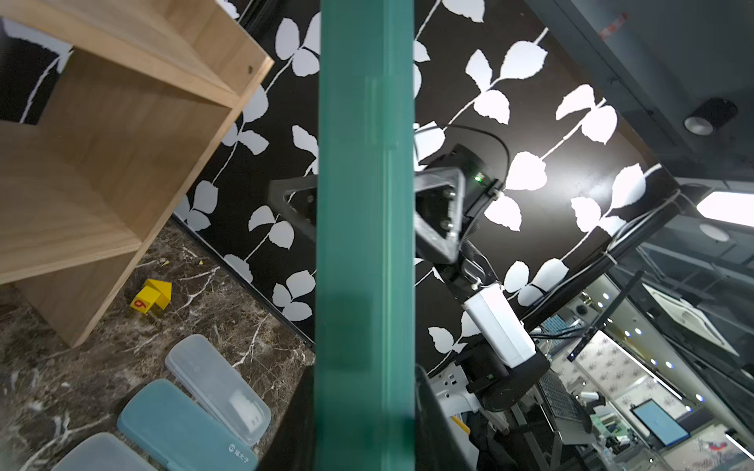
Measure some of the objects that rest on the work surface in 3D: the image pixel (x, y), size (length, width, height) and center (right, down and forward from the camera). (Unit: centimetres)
yellow block: [146, 298]; [2.8, 2.3, 3.0]; [-43.3, 11.5, 48.4] cm

